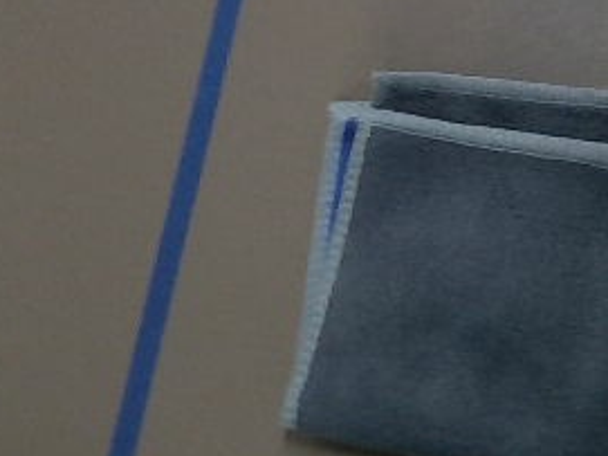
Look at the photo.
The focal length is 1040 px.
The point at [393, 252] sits 36.0 cm from the camera.
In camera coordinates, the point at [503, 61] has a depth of 37.2 cm.
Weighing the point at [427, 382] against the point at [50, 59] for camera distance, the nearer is the point at [427, 382].
